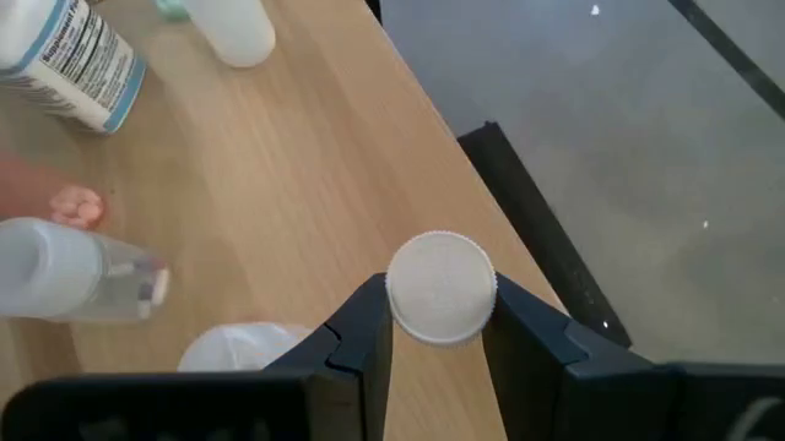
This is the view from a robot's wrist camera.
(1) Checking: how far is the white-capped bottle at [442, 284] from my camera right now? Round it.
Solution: That's 4 inches.
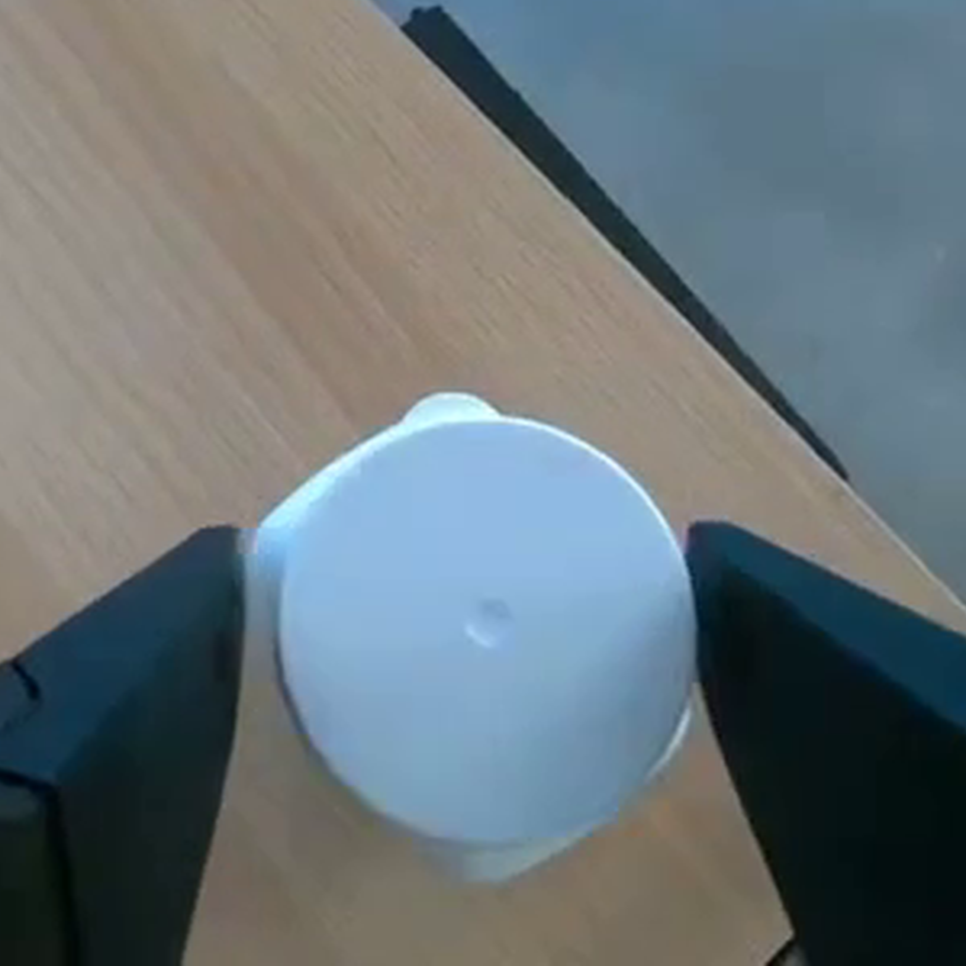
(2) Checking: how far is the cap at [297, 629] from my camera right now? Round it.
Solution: That's 4 inches.
